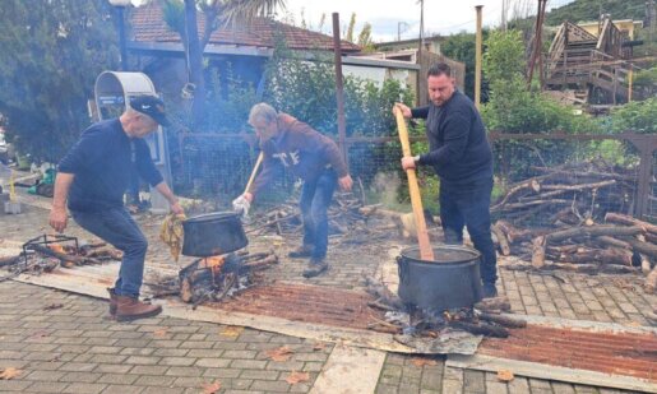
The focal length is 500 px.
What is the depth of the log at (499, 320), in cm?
406.6
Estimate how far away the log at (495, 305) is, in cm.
432.8
